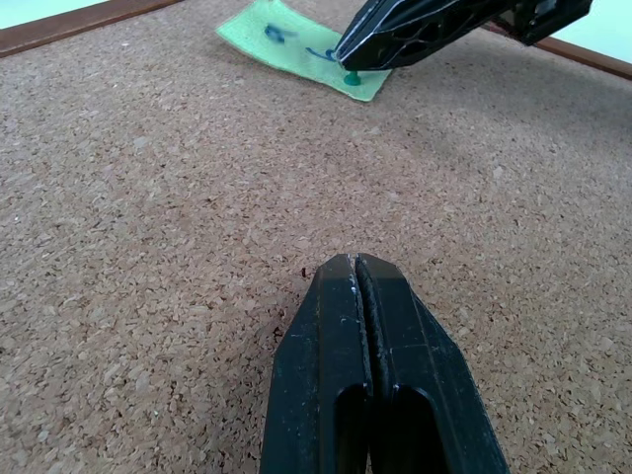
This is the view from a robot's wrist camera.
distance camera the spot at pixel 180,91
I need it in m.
0.157 meters

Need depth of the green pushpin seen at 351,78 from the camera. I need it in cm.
17.5 centimeters

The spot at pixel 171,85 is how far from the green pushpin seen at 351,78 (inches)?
3.1 inches

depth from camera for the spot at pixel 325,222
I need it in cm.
12.4 centimeters

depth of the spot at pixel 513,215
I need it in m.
0.137 meters

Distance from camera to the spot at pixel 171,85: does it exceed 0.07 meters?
Yes

